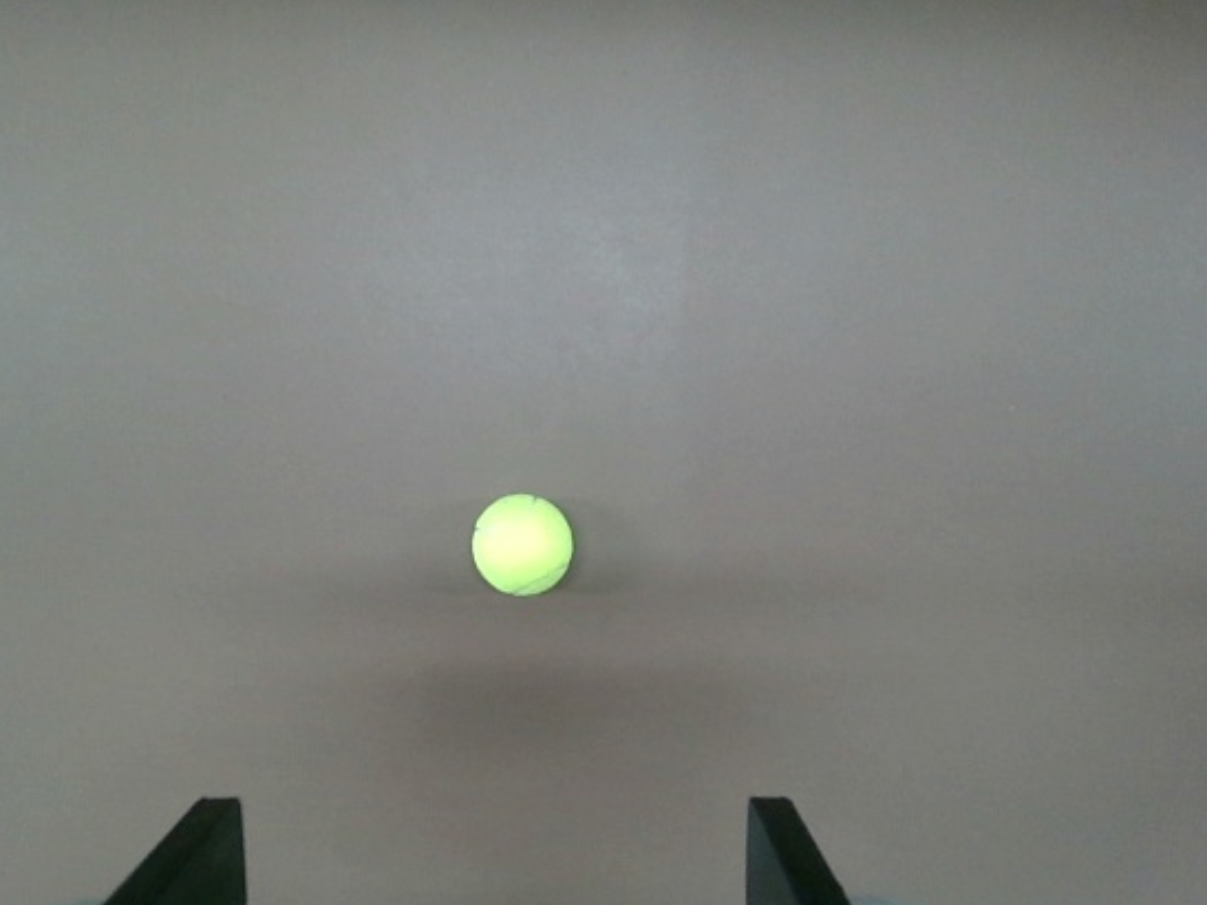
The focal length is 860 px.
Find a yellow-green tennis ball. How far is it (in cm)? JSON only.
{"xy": [524, 544], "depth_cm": 54.0}
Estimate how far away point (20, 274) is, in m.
0.570
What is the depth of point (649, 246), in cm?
55.6
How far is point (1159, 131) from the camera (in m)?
0.537
